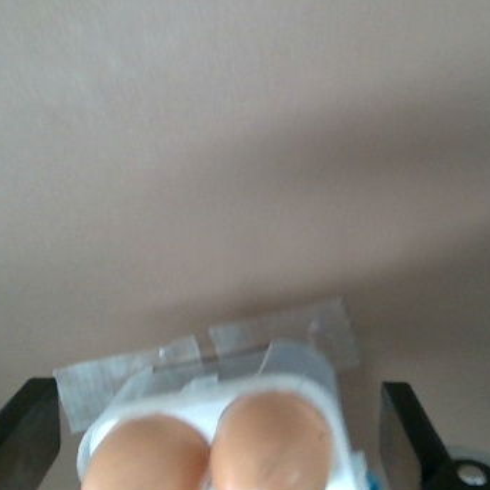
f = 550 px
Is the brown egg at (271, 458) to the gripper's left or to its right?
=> Right.
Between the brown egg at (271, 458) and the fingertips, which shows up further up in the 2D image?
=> The fingertips.
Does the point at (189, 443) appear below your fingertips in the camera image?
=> Yes.
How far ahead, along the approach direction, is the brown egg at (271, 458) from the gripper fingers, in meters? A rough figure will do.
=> 0.01m.
